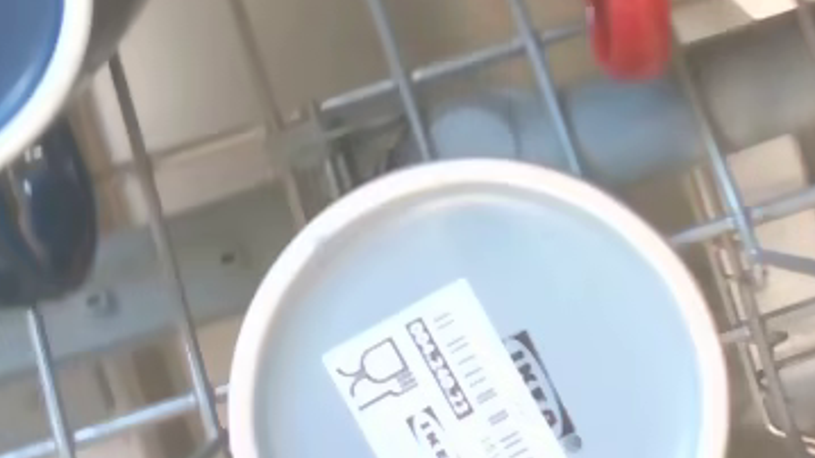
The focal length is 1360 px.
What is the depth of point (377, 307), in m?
0.206
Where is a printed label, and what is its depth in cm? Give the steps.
Location: (461, 434)
Edge pixels: (372, 448), (537, 357)
Apparent size = sqrt((537 - 372)**2 + (448 - 357)**2) = 188 px
Real size ~ 2.8 cm
Depth = focal length * real size / apparent size = 1360 * 2.8 / 188 = 20.3 cm
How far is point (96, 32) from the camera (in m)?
0.243
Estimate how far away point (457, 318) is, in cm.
20.7
